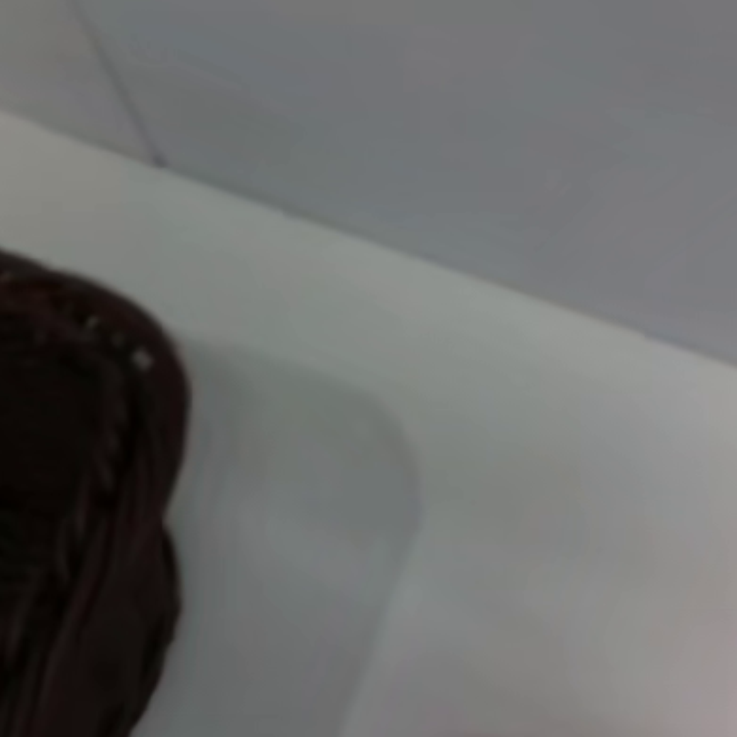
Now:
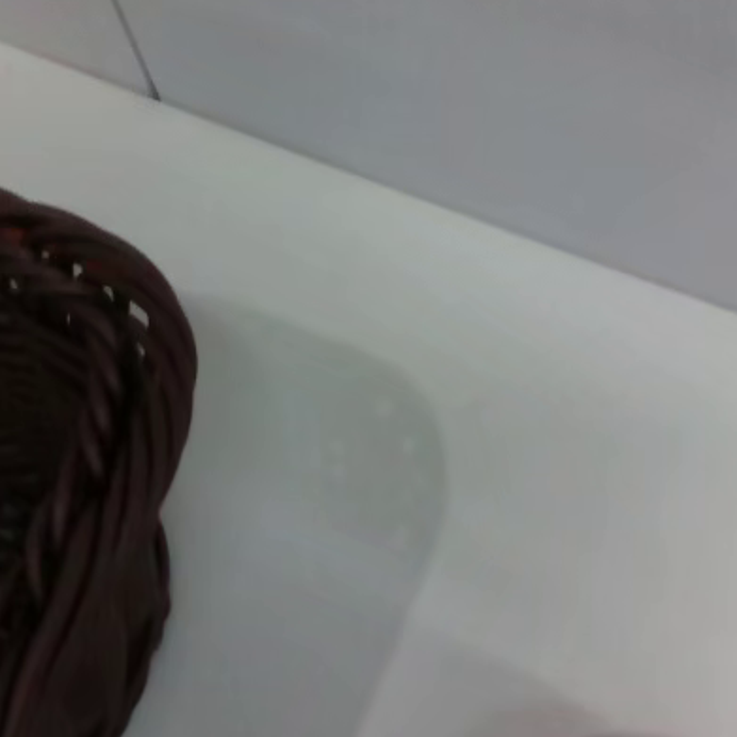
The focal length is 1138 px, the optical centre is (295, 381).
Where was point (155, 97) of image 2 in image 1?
[158, 164]
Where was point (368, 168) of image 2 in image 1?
[347, 223]
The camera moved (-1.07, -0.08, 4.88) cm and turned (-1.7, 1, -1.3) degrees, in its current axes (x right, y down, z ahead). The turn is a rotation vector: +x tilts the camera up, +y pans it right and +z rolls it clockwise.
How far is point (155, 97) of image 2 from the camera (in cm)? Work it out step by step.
In image 1: (158, 164)
Lens distortion: small
With the camera's turn undone = (158, 164) rotated by (1.7, -1, 1.3) degrees = (142, 125)
Shift in y = 125 − 97 = 28 px
Pixels from centre = 125 − 381 = -256 px
Depth = (focal length × move down − pixels from centre × move ahead) / shift = (1138 × (-0.08) − (-256) × 4.88) / 28 = (-91.04 − (-1249.28)) / 28 = 1158.24 / 28 = 41.4 cm
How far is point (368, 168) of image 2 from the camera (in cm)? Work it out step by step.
In image 1: (347, 223)
Lens distortion: small
With the camera's turn undone = (347, 223) rotated by (1.7, -1, 1.3) degrees = (331, 190)
Shift in x = 331 − 368 = -37 px
Pixels from centre = 331 − 295 = 36 px
Depth = (focal length × move right − pixels from centre × move ahead) / shift = (1138 × (-1.07) − 36 × 4.88) / (-37) = (-1217.66 − 175.68) / (-37) = -1393.34 / (-37) = 37.7 cm
